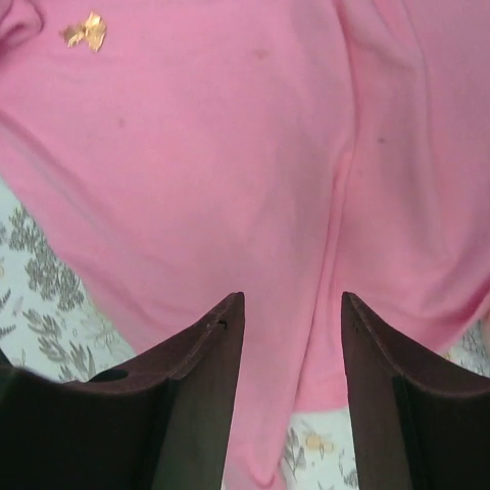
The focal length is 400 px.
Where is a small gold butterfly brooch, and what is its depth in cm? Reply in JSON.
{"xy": [92, 31], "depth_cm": 25.4}
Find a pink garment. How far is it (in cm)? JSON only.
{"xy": [293, 153], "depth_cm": 25.0}
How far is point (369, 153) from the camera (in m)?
0.246
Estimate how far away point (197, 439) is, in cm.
8.0
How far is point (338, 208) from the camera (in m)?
0.250
